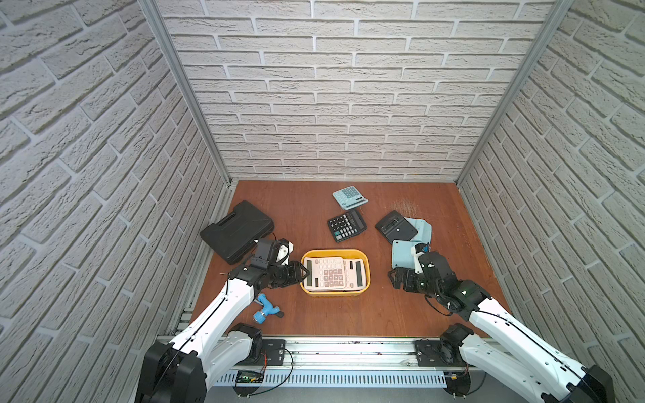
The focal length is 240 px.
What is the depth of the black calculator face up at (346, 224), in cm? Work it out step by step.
Endpoints: (341, 213), (352, 236)
Actual size ~ 11.4 cm
Size in pixels = sqrt((352 - 341)**2 + (236 - 213)**2) = 25 px
Distance from the camera = focal length * actual size / size in pixels = 240 * 11.4 / 25 = 109.4 cm
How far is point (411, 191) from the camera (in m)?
1.194
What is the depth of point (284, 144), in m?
1.108
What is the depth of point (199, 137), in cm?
101.3
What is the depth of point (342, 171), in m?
1.231
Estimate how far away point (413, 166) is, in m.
1.205
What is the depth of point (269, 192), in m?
1.188
